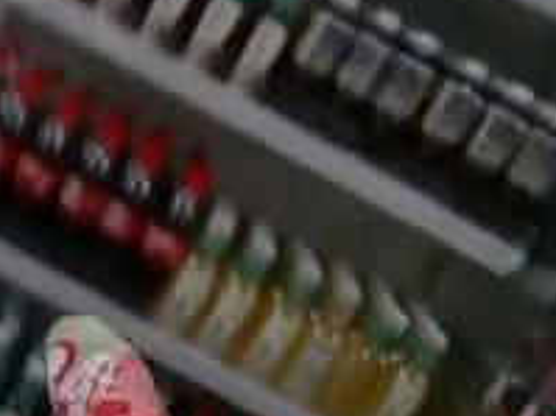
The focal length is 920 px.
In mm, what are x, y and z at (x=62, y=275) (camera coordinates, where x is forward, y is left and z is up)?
(1335, 318, -98)

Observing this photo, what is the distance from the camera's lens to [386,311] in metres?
1.44

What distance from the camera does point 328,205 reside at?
66.47 inches

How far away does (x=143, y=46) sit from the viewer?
132.3 centimetres

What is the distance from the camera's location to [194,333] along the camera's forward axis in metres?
1.39

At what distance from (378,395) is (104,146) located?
21.87 inches

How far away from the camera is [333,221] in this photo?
1.69 metres

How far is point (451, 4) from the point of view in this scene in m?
1.62

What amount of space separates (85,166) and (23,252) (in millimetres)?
157

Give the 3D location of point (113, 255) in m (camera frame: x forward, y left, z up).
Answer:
(1.370, 0.248, -0.070)

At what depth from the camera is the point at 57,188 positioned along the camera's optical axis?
1.34 metres

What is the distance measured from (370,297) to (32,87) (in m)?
0.61

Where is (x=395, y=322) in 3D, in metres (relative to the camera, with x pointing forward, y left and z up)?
(1.430, -0.169, -0.173)

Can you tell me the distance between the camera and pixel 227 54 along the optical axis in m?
1.38

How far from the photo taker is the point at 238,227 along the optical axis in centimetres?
144.6

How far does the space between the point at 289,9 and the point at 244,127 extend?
178 mm
